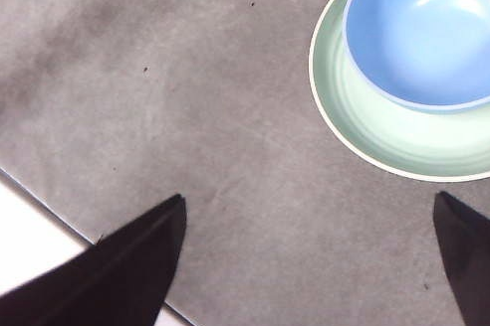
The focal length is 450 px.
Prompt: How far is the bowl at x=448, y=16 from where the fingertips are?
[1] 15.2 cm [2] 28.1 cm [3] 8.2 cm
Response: [2] 28.1 cm

